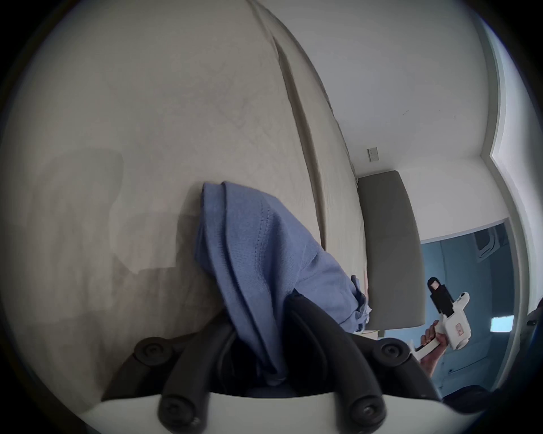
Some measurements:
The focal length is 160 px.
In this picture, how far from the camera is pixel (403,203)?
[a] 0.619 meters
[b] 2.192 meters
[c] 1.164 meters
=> c
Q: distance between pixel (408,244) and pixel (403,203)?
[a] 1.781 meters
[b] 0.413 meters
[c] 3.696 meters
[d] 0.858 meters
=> b
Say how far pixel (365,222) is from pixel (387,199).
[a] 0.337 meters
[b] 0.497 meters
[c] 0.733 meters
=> a
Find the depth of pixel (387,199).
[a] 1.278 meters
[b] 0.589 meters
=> a
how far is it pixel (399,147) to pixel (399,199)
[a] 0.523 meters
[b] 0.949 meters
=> a
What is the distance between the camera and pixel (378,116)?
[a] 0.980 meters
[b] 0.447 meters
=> a
